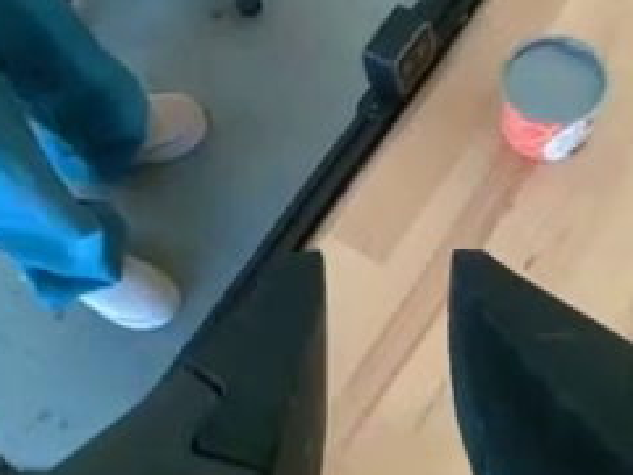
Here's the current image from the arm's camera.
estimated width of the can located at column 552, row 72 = 6.0 cm.
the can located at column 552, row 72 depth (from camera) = 53.2 cm.
